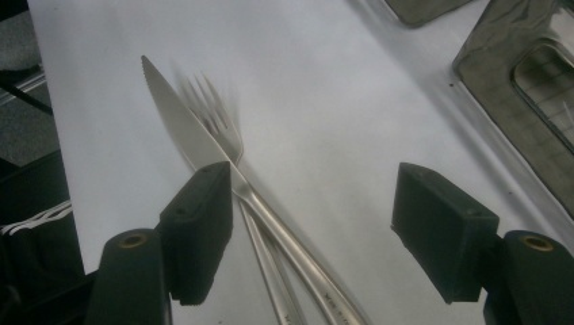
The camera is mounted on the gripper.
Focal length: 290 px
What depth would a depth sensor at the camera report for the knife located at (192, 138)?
19 cm
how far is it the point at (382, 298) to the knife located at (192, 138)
14 cm
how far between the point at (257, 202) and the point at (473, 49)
15 cm
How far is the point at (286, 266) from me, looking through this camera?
17 cm
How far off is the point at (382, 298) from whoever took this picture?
16 cm
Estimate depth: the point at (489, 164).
17 cm
